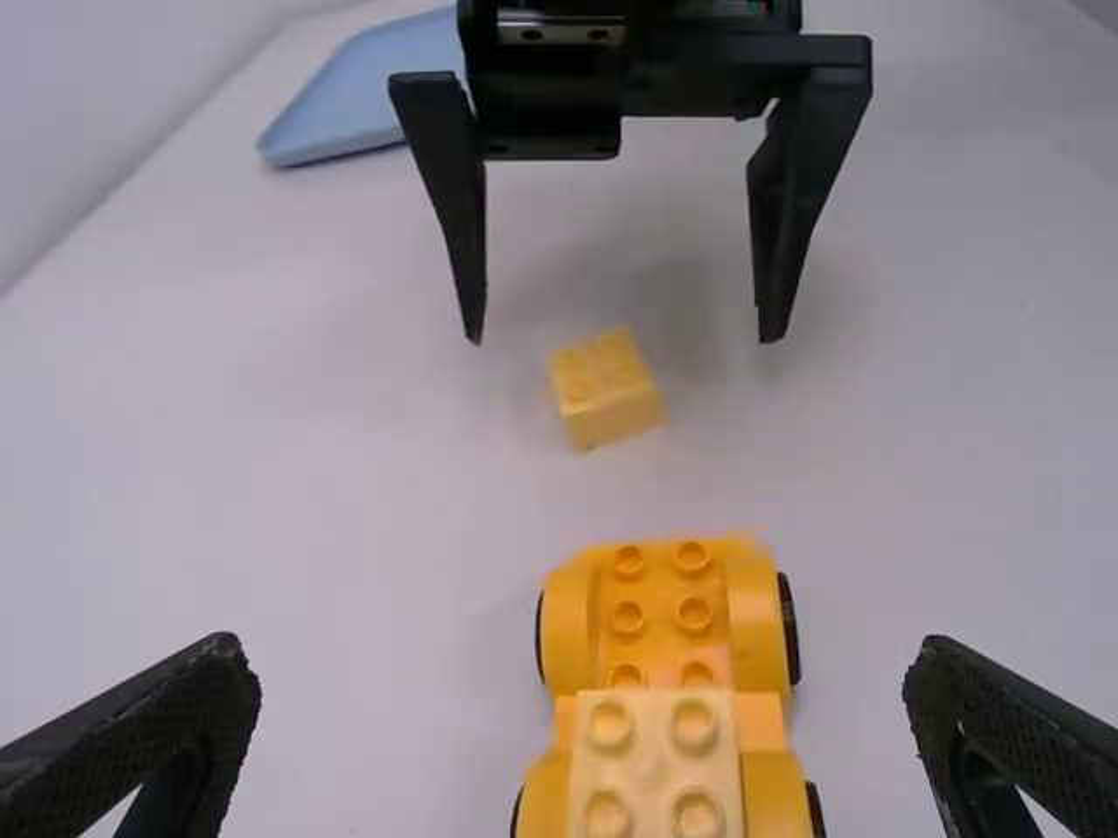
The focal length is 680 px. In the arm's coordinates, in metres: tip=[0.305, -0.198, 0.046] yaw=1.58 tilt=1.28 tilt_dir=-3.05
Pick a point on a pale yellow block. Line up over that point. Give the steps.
Pale yellow block: at (655, 767)
Spot straight below the gripper: (647, 784)
Error right in the image ≈ 0.002 m
Error up in the image ≈ 0.002 m
Image right, in the arm's axes = (cos(yaw), sin(yaw)) = (cos(1.58), sin(1.58)) = (-0.009, 1.000)
Image up, in the arm's axes = (-sin(yaw), cos(yaw)) = (-1.000, -0.009)
Move = error right * image right + error up * image up = 0.002 * (-0.009, 1.000) + 0.002 * (-1.000, -0.009) = (-0.002, 0.002) m
Goal = tip + move = (0.305, -0.198) + (-0.002, 0.002) = (0.303, -0.196) m
Length of the move = sqrt((-0.002)^2 + 0.002^2) = 0.003 m
Already lined up (within 0.02 m)? 0.003 < 0.02, so yes
